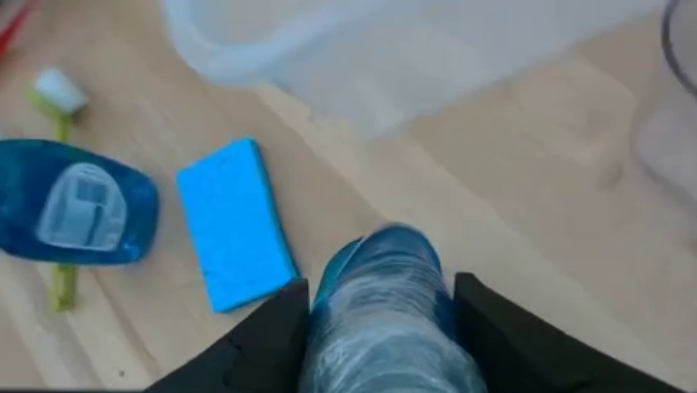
Need the farther of point (270, 178) and point (690, 58) from the camera. Answer in JSON.
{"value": "point (270, 178)"}
Find the depth of point (70, 109). In cm, please. Answer in JSON.
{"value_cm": 37.6}
Estimate how far from the lens point (518, 300) is. In cm, please. Answer in JSON.
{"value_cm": 25.1}
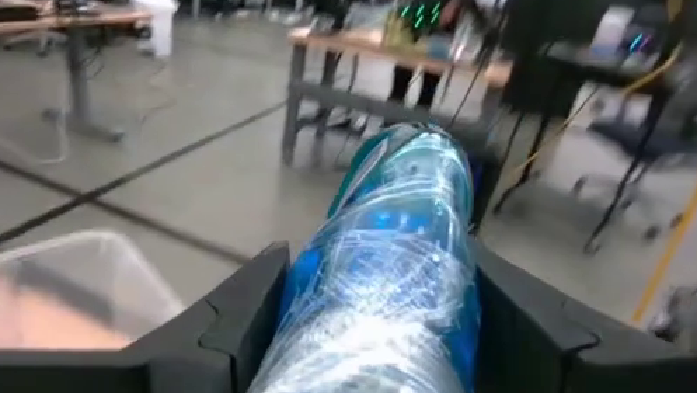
Need the farther of point (125, 243) and point (502, 350) from the camera. Answer in JSON.
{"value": "point (125, 243)"}
Find the depth of point (344, 242). In cm, please. Answer in JSON.
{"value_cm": 8.6}
Estimate how far from the lens point (372, 97) is. In cm, please. Answer in JSON.
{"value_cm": 257.8}
